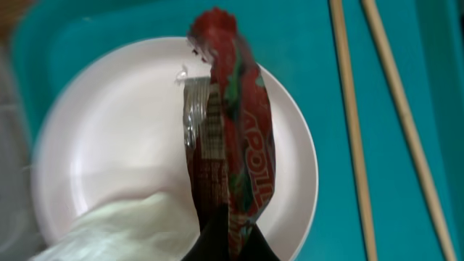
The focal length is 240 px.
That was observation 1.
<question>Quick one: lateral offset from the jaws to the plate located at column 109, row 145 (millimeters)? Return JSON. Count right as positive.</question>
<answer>{"right_mm": -86}</answer>
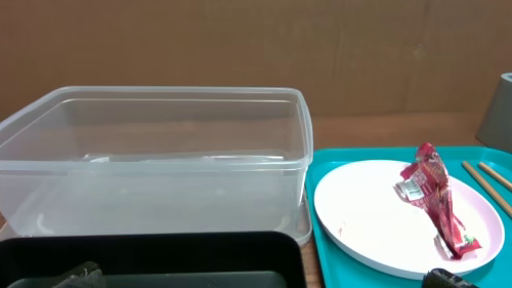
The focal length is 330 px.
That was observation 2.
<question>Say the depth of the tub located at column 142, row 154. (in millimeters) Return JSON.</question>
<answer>{"answer_mm": 471}</answer>
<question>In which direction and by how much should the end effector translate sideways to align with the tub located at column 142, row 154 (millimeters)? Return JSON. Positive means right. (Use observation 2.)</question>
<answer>{"right_mm": -174}</answer>
